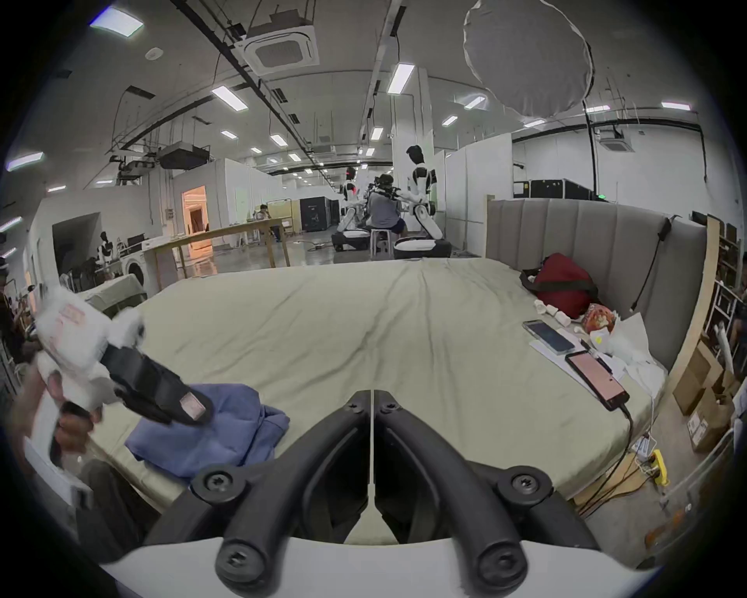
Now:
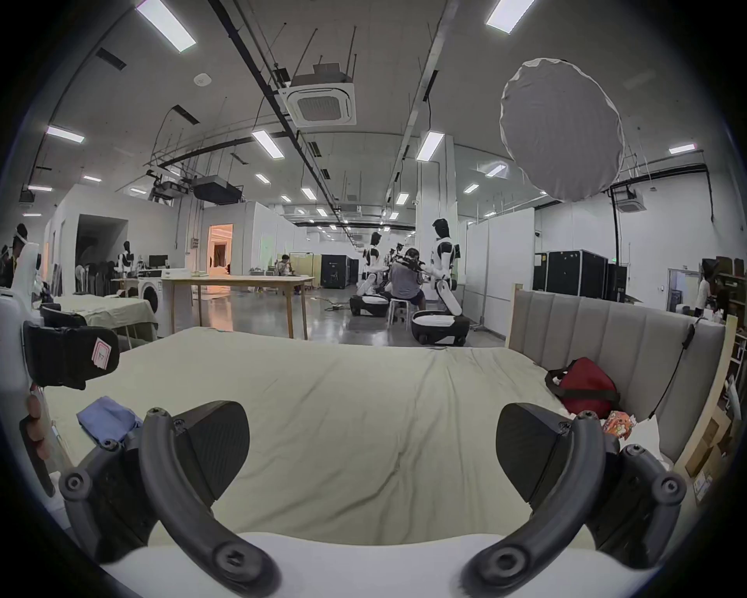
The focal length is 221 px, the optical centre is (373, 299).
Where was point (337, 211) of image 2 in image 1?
[310, 154]
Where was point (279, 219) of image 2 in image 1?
[251, 172]
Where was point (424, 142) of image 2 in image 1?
[394, 75]
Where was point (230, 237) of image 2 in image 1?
[205, 199]
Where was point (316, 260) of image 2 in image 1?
[294, 205]
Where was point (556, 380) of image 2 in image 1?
[531, 278]
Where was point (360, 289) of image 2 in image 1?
[340, 225]
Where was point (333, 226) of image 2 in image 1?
[308, 169]
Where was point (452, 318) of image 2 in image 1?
[433, 241]
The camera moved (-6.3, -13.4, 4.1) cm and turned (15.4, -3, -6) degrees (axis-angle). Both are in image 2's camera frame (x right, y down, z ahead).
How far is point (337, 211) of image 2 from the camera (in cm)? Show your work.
Match in image 1: (310, 154)
Lens distortion: too large to triangulate
Depth by eye ~ 808.8 cm
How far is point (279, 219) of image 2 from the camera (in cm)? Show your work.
Match in image 1: (251, 172)
Lens distortion: too large to triangulate
Depth by eye ~ 747.3 cm
